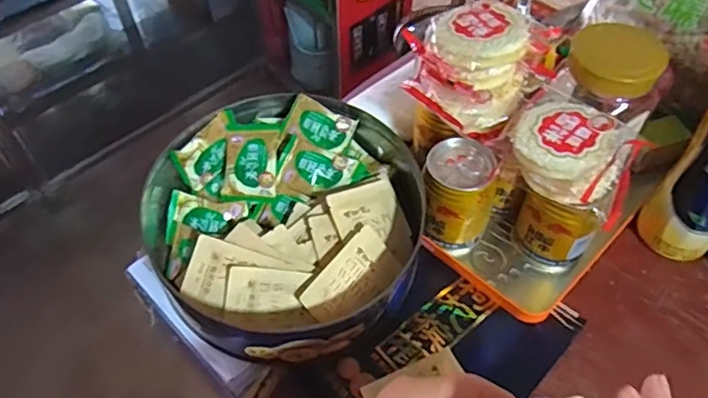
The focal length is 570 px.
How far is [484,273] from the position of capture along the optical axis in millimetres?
508

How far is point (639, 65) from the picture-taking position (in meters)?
0.433

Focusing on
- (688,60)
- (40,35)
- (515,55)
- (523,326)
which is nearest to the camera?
(515,55)

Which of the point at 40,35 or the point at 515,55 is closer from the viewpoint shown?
the point at 515,55

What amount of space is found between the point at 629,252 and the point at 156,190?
41.2 cm

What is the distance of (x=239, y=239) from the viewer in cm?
45.2

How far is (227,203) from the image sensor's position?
48.8 cm

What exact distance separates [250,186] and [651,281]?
0.353 m

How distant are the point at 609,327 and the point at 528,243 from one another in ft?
0.302

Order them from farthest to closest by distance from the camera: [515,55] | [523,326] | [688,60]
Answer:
[688,60] > [523,326] > [515,55]

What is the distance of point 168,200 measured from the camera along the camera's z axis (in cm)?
49.0

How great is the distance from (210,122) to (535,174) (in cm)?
27.0

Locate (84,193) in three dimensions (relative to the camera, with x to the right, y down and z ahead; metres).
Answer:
(-0.725, -0.016, 1.540)

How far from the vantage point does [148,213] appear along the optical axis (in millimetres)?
468

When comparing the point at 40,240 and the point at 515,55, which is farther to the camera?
the point at 40,240

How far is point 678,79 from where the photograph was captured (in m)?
0.560

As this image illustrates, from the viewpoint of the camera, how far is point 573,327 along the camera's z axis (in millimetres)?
462

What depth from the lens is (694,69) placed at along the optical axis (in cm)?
54.8

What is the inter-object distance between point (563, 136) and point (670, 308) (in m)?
0.184

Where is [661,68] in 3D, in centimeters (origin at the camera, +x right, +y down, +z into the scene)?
(23.0, -9.7, 42.8)

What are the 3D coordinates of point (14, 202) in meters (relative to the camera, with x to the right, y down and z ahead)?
(-0.842, 0.008, 1.419)

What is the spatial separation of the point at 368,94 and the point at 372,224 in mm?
173

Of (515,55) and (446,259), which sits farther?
(446,259)
